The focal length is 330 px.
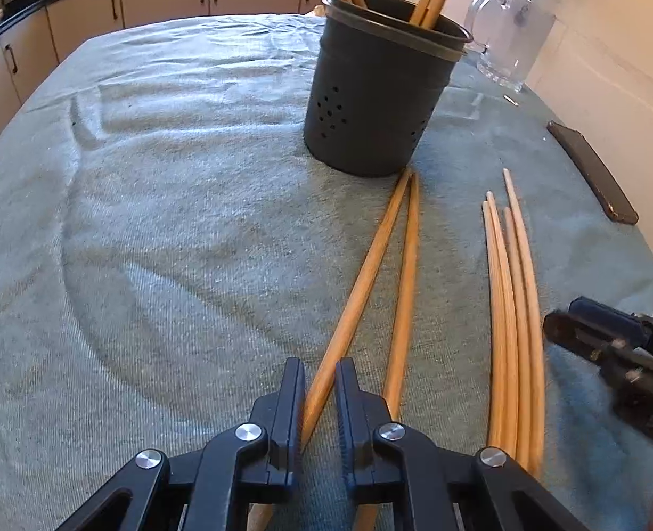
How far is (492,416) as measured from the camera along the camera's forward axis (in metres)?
0.12

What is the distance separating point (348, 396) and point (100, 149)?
21.7cm

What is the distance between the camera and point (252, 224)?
0.16 meters

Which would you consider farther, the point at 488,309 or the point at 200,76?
the point at 200,76

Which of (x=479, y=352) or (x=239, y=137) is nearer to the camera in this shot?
(x=479, y=352)

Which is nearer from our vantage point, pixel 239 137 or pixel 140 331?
pixel 140 331

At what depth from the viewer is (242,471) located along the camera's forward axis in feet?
0.20

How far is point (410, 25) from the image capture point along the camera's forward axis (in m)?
0.11

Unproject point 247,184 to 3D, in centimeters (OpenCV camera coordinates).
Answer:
(-4.4, -4.6, 17.6)

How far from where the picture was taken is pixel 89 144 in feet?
0.58

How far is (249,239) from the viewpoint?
0.512ft

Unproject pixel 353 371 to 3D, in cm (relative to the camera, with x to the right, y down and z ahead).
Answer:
(0.9, 3.7, 10.9)

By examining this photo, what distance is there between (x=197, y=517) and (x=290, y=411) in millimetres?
43

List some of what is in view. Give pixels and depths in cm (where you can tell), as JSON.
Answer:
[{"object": "dark flat phone", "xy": [594, 173]}, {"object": "clear glass pitcher", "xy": [508, 40]}, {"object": "dark holder", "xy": [375, 94], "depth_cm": 14.7}, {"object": "tabletop", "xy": [110, 247], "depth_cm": 13.9}]

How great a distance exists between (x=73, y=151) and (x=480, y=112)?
0.37 metres

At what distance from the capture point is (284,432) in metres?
0.07

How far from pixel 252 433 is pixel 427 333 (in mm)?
99

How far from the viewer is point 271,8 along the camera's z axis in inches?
39.52
